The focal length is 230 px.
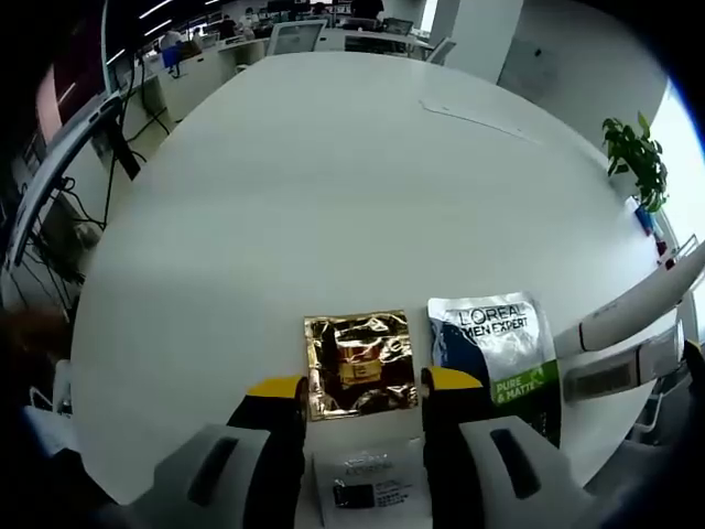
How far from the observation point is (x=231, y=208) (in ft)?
0.601

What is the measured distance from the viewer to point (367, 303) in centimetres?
15.1

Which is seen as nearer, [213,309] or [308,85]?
[213,309]

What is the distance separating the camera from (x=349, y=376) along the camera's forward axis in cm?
12.7

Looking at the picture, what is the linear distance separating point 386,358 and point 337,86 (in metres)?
0.453

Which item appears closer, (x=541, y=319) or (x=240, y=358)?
(x=240, y=358)

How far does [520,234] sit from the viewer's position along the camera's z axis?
19.5 centimetres

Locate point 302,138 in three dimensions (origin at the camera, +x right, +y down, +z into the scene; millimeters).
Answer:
(-64, -148, 242)

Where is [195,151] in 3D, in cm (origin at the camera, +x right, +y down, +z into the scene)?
(-21.8, -15.1, 23.1)

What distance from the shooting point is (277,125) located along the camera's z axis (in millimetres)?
259

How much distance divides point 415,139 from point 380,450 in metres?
0.314

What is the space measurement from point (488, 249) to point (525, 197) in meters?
0.130

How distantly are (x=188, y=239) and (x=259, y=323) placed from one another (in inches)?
4.20

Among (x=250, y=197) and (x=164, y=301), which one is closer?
(x=164, y=301)

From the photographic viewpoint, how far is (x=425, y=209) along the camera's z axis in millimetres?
196

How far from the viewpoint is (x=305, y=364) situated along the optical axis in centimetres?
12.9

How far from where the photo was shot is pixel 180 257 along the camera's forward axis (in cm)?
15.7
